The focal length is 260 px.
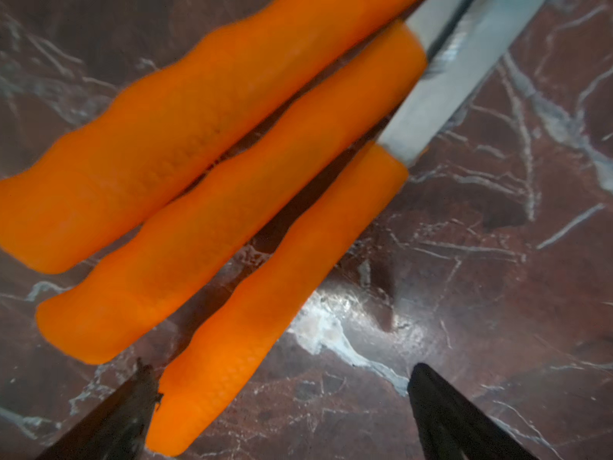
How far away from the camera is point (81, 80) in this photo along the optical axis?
0.237 feet

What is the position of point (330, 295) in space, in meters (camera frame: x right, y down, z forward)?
(0.009, 0.024, 0.103)

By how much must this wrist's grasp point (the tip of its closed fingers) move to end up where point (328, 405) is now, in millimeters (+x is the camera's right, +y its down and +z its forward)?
(19, 28, 30)

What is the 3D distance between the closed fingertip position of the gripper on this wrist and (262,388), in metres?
0.03

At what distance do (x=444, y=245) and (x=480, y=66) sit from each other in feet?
0.17

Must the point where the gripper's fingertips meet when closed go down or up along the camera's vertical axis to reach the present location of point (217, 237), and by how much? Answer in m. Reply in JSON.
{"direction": "up", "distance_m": 0.048}

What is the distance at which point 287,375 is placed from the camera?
117 mm

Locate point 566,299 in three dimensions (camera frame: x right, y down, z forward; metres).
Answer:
(0.098, 0.025, 0.108)

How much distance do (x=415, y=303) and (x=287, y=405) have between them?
0.249 ft

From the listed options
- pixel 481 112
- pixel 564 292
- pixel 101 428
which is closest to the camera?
pixel 101 428

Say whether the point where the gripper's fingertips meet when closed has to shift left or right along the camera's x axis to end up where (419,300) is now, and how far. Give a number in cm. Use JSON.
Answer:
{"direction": "right", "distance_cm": 5.2}

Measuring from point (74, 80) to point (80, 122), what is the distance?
11 mm

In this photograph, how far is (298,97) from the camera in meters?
0.08

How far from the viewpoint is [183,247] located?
7.5 cm

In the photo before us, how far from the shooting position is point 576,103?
0.271ft

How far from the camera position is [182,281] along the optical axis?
7.9 centimetres

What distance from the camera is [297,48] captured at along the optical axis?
6.2 cm

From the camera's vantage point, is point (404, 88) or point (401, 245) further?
point (401, 245)

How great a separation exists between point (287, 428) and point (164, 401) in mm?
66

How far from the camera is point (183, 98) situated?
6.2 centimetres

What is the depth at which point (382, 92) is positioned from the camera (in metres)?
0.07

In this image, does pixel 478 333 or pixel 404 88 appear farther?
pixel 478 333

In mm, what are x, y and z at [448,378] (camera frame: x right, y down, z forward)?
(62, 62, 120)

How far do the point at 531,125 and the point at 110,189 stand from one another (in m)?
0.12

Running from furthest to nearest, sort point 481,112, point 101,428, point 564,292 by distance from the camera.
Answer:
point 564,292 → point 481,112 → point 101,428

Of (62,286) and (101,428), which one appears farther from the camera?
(62,286)

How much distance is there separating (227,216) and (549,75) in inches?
3.92
